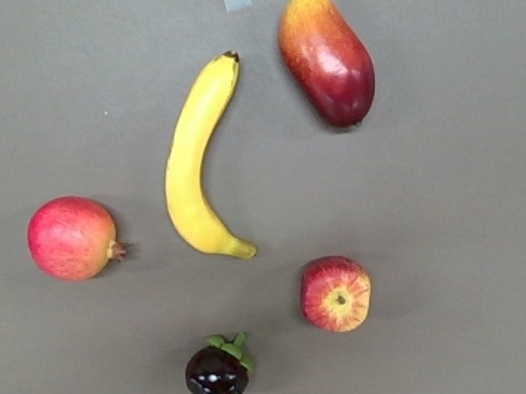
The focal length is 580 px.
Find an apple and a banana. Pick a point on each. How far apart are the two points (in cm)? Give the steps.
Apple: at (335, 294), depth ≈ 51.0 cm
Banana: at (197, 159), depth ≈ 51.5 cm
Difference in the image plane ≈ 17.2 cm
Depth difference = 51.5 − 51.0 = 0.5 cm
Total distance = √(difference in the image plane² + depth difference²) = √(17.2² + 0.5²) = 17.2 cm
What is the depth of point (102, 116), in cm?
53.7
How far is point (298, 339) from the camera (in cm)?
58.9
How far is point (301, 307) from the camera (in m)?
0.580
